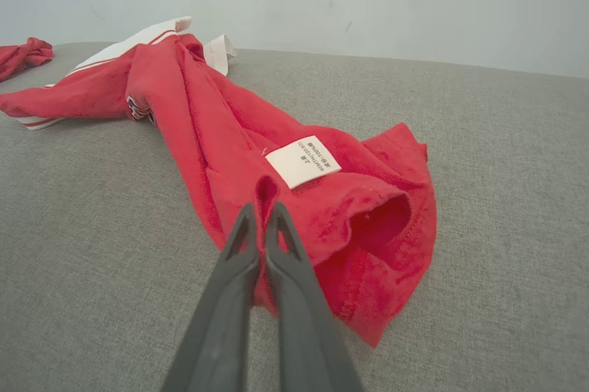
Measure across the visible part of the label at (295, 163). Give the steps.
Physical size ≈ 3.0 cm
Opposite edges: (277, 171), (329, 151)
Size in pixels = sqrt((329 - 277)^2 + (171 - 151)^2) = 56 px
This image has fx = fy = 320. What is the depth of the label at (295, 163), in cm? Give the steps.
Depth = focal length * physical size / size in pixels = 320 * 3.0 / 56 = 17.1 cm
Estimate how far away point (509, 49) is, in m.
0.480
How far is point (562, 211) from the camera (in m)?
0.187
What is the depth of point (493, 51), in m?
0.490
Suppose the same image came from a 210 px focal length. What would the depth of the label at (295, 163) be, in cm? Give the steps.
Depth = focal length * physical size / size in pixels = 210 * 3.0 / 56 = 11.2 cm
